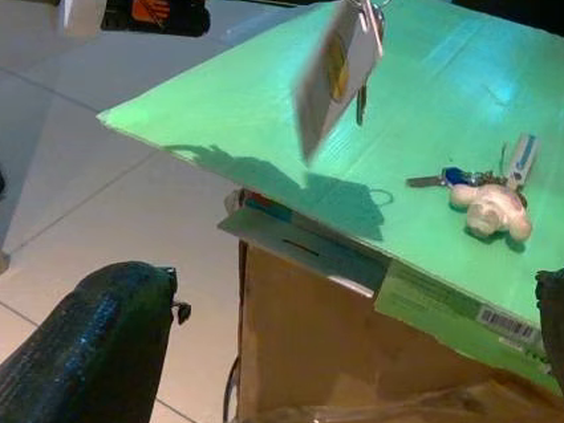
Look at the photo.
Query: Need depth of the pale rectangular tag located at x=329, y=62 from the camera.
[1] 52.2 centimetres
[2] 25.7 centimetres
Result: [2]
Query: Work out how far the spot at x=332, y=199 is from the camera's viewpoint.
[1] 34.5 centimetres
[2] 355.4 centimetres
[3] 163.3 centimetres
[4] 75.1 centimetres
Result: [1]
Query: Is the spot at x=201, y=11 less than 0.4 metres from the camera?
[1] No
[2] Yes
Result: [2]
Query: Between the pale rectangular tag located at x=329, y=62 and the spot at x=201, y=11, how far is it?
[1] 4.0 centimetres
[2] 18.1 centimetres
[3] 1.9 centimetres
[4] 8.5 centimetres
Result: [4]
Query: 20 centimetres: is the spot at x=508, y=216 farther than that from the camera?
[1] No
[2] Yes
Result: [2]
